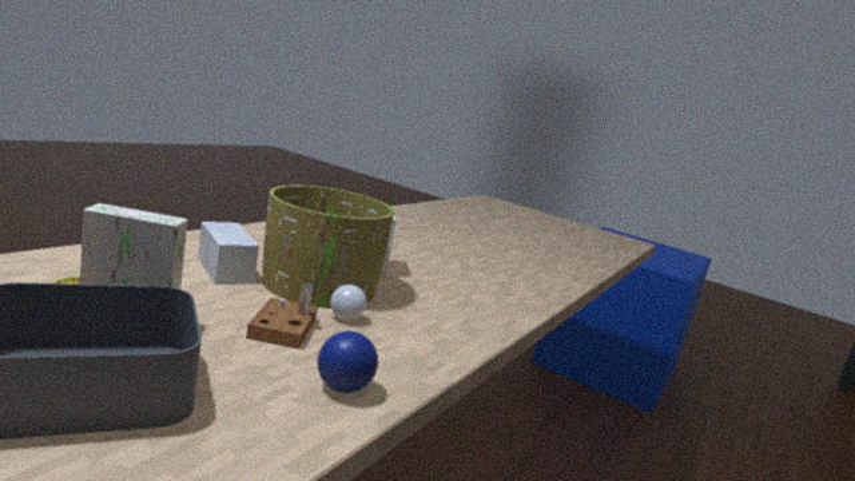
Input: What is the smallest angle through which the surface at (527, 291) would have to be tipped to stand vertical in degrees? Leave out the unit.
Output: 90
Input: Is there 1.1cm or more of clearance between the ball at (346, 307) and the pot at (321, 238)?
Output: no
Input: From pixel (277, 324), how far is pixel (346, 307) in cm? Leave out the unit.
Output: 9.1
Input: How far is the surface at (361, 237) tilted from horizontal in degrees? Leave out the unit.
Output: 89
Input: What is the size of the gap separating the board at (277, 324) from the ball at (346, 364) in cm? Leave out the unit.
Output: 5.6
